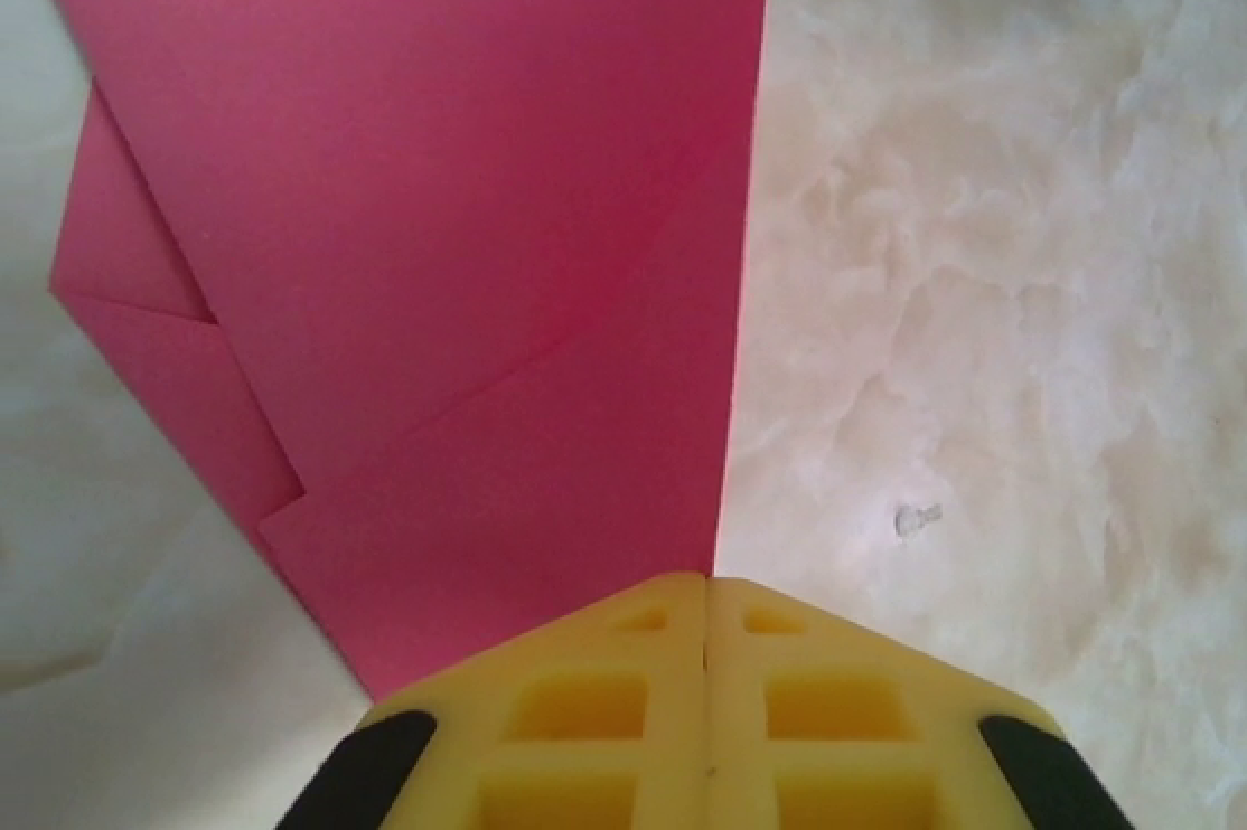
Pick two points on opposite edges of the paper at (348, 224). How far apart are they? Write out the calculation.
Real size: about 10.2 cm
Edge pixels: (66, 224), (742, 224)
Size in pixels = 742 - 66 = 676 px
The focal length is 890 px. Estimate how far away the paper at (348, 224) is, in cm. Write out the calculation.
Depth = focal length * real size / size in pixels = 890 * 10.2 / 676 = 13.4 cm
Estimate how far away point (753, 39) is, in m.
0.170
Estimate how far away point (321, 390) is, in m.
0.118
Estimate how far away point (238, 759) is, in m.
0.107
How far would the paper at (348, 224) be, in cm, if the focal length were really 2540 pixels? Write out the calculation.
Depth = focal length * real size / size in pixels = 2540 * 10.2 / 676 = 38.3 cm
